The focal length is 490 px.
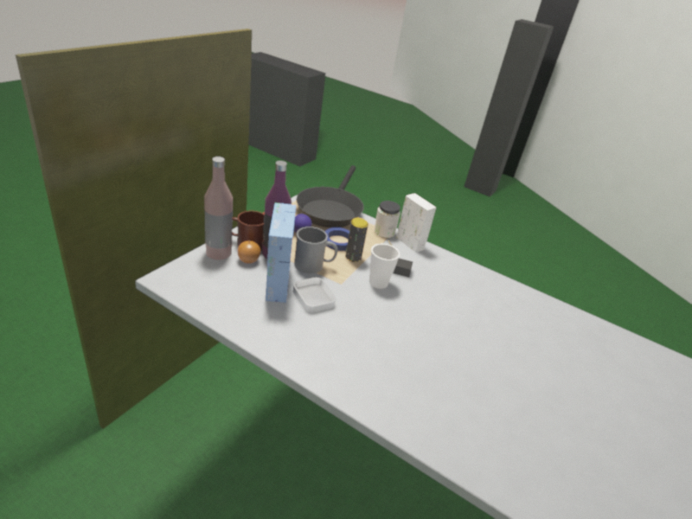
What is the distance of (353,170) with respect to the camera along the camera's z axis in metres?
1.927

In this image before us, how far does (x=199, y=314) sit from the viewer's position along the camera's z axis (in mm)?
1252

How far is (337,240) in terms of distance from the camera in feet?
5.323

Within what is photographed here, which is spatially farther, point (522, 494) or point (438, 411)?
point (438, 411)

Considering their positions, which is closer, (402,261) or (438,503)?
(402,261)

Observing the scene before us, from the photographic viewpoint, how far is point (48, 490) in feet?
5.675

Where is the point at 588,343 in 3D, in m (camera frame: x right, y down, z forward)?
(0.676, 0.235, 1.376)

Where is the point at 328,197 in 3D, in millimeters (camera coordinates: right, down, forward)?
(-66, -229, 1832)

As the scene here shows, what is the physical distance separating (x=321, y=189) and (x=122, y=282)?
77.2 centimetres

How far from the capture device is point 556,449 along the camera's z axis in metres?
1.070

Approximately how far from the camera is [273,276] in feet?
4.209

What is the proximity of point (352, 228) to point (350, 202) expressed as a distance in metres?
0.355

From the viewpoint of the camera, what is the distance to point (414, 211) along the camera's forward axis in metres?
1.586

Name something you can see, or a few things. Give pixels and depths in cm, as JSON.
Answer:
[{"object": "block", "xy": [403, 267], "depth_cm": 149.6}, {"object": "bottle", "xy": [218, 214], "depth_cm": 136.2}, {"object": "can", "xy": [356, 240], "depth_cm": 148.4}, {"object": "mug", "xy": [250, 230], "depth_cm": 145.6}]

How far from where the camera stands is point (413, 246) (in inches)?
64.26

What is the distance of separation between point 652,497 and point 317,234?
101.7 centimetres

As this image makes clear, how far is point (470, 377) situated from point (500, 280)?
1.523 ft

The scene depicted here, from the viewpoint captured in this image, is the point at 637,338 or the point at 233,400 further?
the point at 233,400
